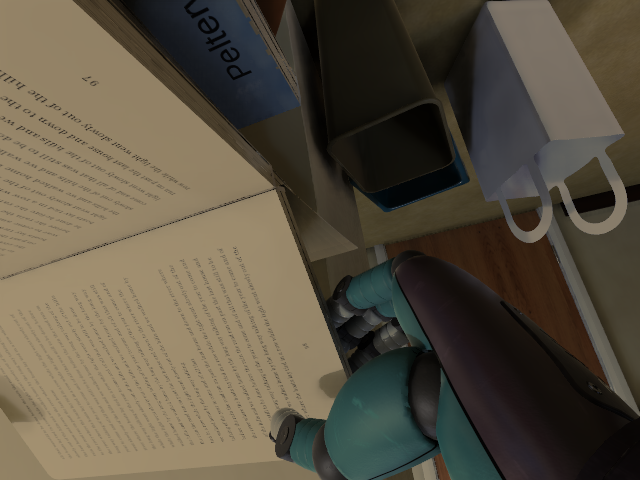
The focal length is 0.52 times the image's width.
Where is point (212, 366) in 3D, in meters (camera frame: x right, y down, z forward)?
(-0.061, 0.072, 0.196)

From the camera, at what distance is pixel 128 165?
0.410 ft

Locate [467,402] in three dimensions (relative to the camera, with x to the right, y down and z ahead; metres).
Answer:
(0.032, 0.036, 0.076)

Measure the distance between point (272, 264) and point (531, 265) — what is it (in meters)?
1.85

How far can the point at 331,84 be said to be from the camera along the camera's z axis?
501 mm

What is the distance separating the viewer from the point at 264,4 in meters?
0.15

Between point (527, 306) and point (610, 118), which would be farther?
point (527, 306)

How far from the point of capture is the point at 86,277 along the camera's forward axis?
192 mm

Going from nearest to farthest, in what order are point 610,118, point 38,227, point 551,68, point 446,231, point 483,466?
point 483,466 < point 38,227 < point 610,118 < point 551,68 < point 446,231

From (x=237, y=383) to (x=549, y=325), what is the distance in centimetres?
180.0

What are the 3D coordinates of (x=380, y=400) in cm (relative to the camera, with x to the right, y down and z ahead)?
(1.6, 4.3, 9.3)

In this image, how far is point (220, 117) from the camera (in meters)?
0.12

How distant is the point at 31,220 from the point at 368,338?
0.17 m

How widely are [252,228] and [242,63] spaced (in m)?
0.07

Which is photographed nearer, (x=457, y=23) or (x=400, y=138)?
(x=400, y=138)

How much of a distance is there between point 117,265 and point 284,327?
0.10m

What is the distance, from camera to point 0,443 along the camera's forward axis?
42.7 cm

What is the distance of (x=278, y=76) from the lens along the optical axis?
0.14 metres

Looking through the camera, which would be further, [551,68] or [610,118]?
[551,68]

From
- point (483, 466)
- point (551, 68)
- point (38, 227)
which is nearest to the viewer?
point (483, 466)

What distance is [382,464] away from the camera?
0.10 metres

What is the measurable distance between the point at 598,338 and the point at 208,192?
191.0 cm

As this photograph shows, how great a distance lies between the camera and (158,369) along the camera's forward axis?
20.5 centimetres
